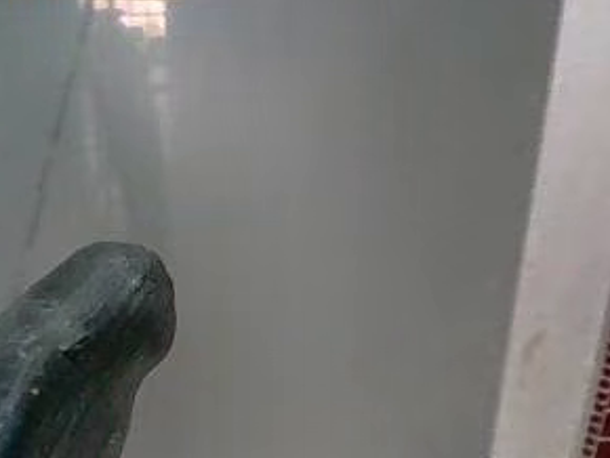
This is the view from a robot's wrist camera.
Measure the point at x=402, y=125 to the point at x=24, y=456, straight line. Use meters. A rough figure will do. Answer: Roughly 0.52 meters.
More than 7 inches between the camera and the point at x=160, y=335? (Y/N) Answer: N.
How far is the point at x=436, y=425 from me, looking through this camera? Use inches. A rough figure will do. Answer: Roughly 27 inches.
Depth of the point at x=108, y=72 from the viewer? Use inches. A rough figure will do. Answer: Roughly 21 inches.
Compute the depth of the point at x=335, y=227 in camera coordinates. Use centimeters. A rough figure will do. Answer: Roughly 59 centimeters.
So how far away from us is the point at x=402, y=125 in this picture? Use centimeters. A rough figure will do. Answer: Roughly 57 centimeters.
